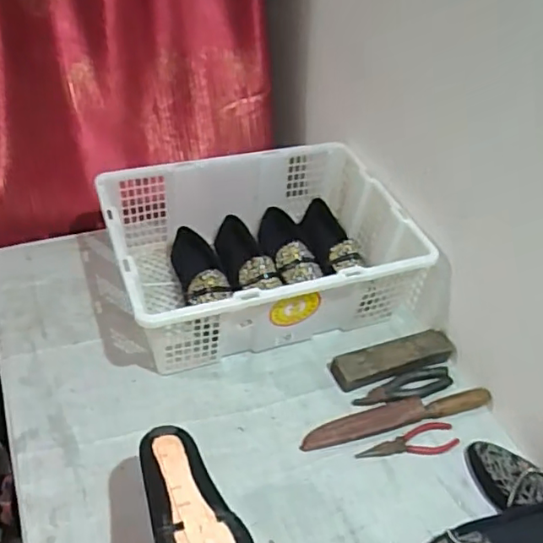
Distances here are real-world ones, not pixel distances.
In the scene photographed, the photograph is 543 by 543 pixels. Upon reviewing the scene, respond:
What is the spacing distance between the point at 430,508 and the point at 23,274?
74.3 centimetres

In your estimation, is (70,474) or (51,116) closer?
(70,474)

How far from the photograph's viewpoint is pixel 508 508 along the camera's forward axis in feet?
2.411

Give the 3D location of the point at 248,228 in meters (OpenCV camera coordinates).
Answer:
(-0.045, -0.081, 1.119)

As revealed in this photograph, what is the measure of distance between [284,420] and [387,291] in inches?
10.69

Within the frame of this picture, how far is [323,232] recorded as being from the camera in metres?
1.147

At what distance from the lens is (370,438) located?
0.837 meters

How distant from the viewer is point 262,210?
3.640ft

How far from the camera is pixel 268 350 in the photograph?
94.3cm

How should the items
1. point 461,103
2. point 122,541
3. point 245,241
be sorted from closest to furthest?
point 122,541 → point 461,103 → point 245,241

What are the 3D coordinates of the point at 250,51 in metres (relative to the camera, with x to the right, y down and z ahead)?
(-0.042, -0.420, 1.141)

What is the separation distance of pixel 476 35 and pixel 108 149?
0.681m

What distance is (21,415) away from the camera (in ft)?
2.617

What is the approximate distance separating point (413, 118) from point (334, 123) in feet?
0.546

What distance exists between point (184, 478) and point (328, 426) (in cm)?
29.6

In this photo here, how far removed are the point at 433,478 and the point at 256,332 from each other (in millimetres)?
330

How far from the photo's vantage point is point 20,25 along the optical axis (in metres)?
0.979

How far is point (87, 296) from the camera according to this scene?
38.16 inches

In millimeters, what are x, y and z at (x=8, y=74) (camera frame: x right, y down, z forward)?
(-464, -345, 1028)

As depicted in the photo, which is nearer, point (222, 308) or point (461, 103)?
point (222, 308)

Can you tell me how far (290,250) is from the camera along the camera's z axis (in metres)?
1.011

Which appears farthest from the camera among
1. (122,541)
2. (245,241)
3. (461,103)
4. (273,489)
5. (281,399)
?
(245,241)

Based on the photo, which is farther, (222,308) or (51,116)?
(51,116)
